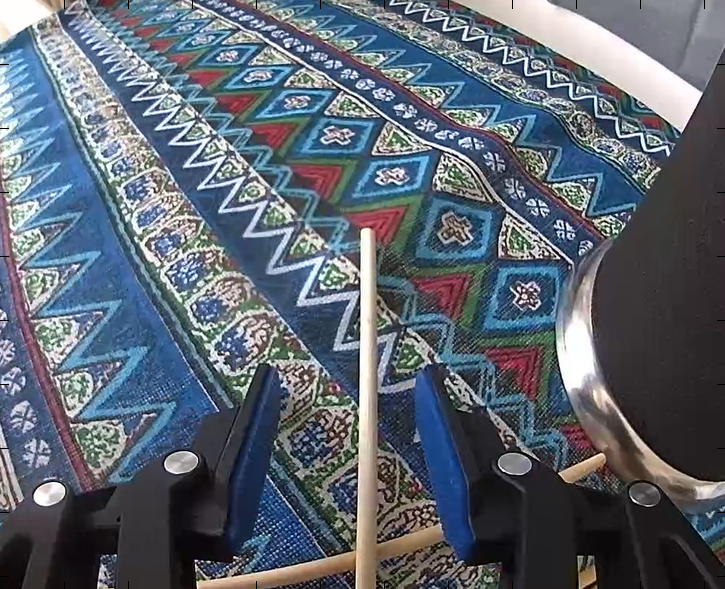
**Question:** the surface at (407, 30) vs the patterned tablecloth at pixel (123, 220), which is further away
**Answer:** the surface at (407, 30)

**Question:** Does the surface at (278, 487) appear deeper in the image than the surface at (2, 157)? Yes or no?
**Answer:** no

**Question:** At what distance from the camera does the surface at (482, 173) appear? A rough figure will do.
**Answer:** 184 mm

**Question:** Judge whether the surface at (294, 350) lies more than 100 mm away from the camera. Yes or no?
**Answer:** yes

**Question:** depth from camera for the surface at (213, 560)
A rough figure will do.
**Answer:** 64 mm

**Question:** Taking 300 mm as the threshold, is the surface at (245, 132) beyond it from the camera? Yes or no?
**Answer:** no

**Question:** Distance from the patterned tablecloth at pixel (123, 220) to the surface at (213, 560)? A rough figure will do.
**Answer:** 143 mm

